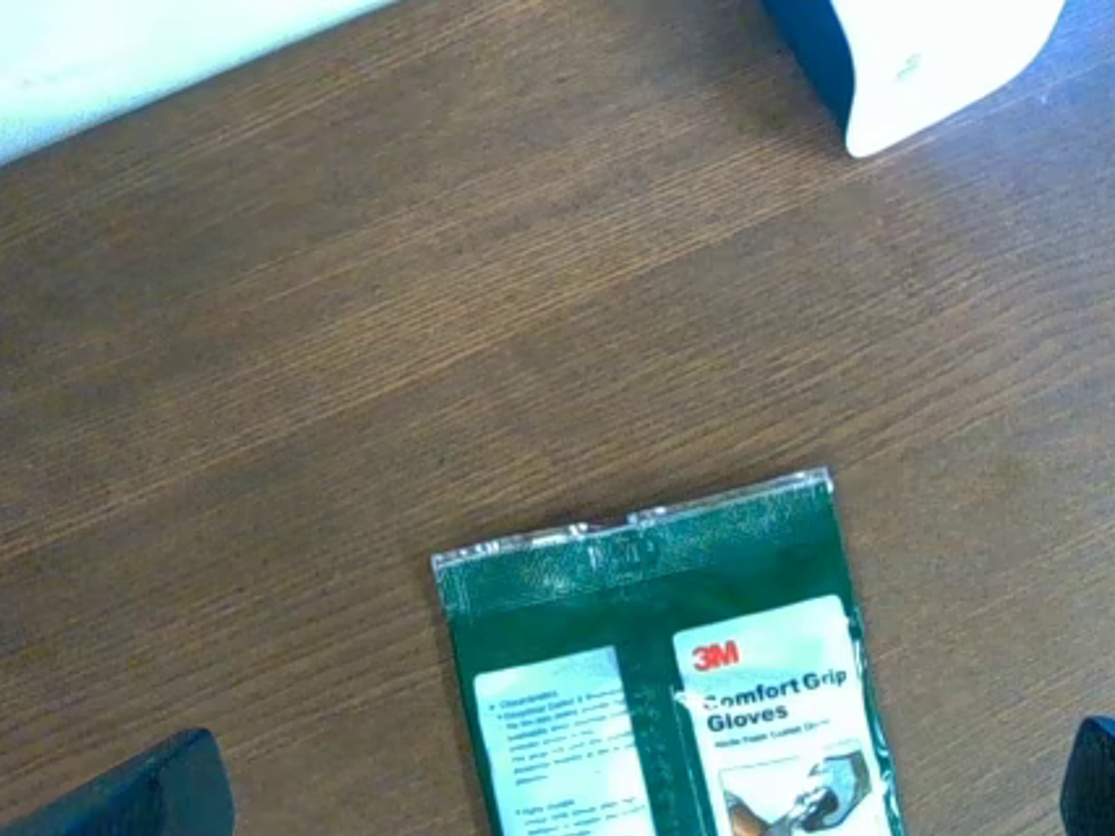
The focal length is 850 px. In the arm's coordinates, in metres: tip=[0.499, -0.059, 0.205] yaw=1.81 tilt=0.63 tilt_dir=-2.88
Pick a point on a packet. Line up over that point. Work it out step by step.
Packet: pixel (682, 748)
Where the gripper would land: (660, 671)
Error right in the picture ≈ 0.008 m
Error up in the picture ≈ -0.026 m
Picture right, in the arm's axes = (cos(yaw), sin(yaw)) = (cos(1.81), sin(1.81)) = (-0.237, 0.972)
Picture up, in the arm's axes = (-sin(yaw), cos(yaw)) = (-0.972, -0.237)
Move = error right · picture right + error up · picture up = 0.008 · (-0.237, 0.972) + (-0.026) · (-0.972, -0.237) = (0.023, 0.014) m
Target = tip + move = (0.499, -0.059) + (0.023, 0.014) = (0.522, -0.045) m
Length of the move = √(0.023² + 0.014²) = 0.027 m
Lined up already (within 0.02 m)? 0.027 ≥ 0.02, so no
